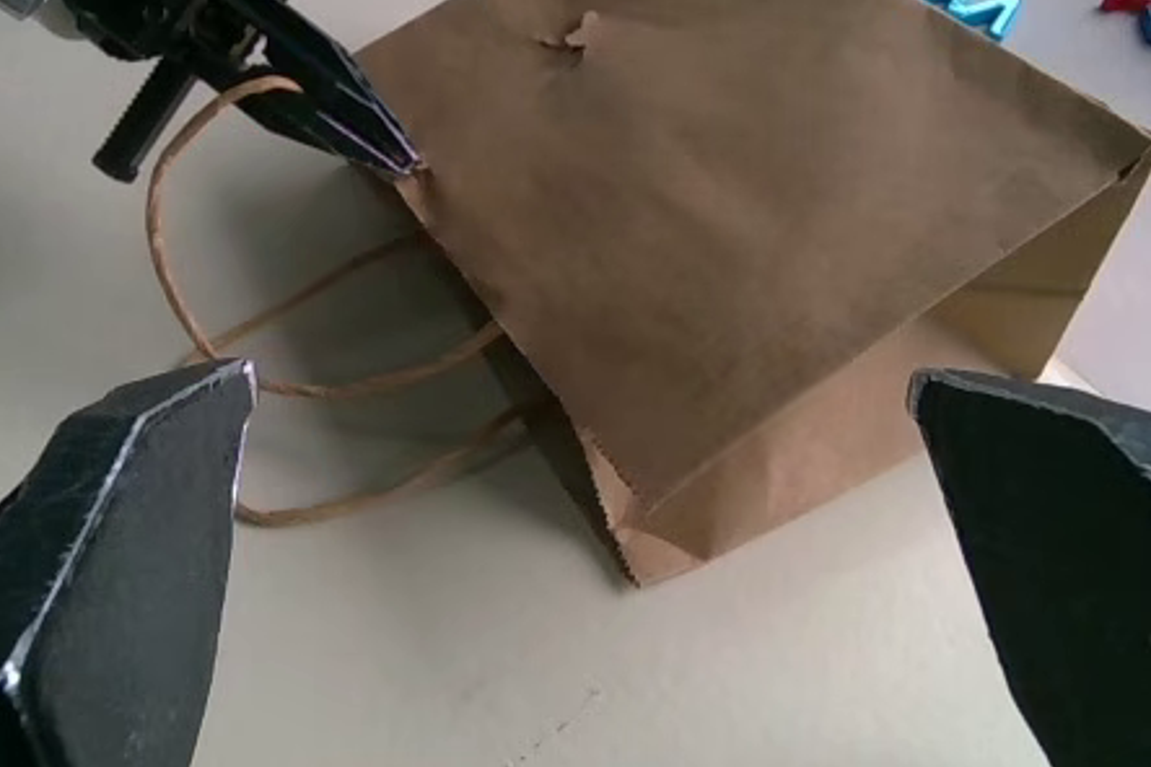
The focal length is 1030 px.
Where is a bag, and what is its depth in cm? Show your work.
Position in the image: (734, 182)
Opposite edges: (504, 328), (970, 31)
Size in the image = sqrt((970 - 504)**2 + (328 - 31)**2) = 553 px
Actual size ~ 15.0 cm
Depth = focal length * actual size / size in the image = 1030 * 15.0 / 553 = 27.9 cm
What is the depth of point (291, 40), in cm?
28.2
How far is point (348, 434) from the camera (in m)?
0.29
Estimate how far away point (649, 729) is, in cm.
23.2
